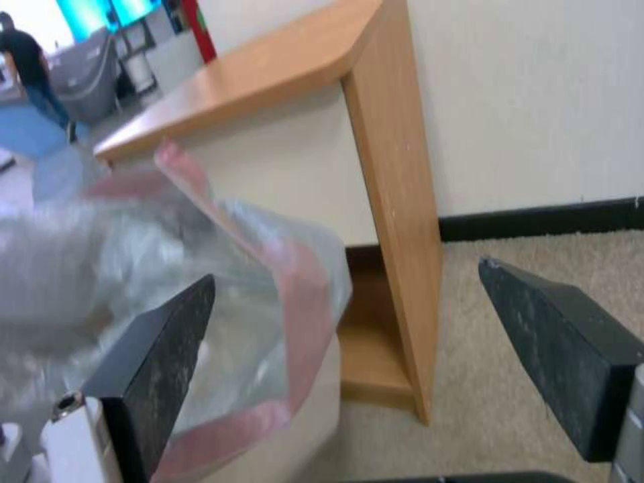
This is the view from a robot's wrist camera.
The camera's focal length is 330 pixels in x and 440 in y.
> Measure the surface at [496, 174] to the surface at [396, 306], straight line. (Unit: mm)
about 403 mm
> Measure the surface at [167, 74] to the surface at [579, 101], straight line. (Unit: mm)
about 1066 mm
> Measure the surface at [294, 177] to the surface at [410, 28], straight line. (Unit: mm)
about 362 mm
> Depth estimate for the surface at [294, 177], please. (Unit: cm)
about 39.8 cm
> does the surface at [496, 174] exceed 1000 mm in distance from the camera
no
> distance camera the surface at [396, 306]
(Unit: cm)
about 43.9 cm
